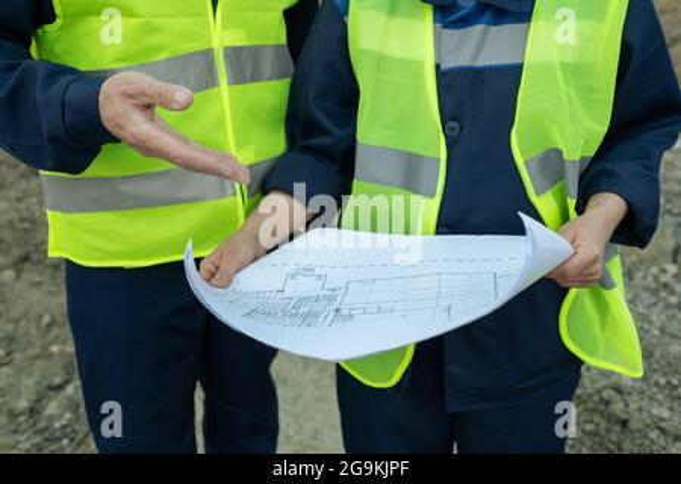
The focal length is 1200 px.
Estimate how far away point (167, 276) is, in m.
1.804
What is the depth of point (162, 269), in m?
1.800
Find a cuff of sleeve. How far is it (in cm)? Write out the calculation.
Location: (304, 179)
Opposite edges: (268, 174), (344, 185)
Size in pixels = √((344 - 268)² + (185 - 174)²) = 77 px
Physical size ≈ 10.5 cm
Depth = focal length · physical size / size in pixels = 1200 · 10.5 / 77 = 163.6 cm
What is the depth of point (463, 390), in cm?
161.7
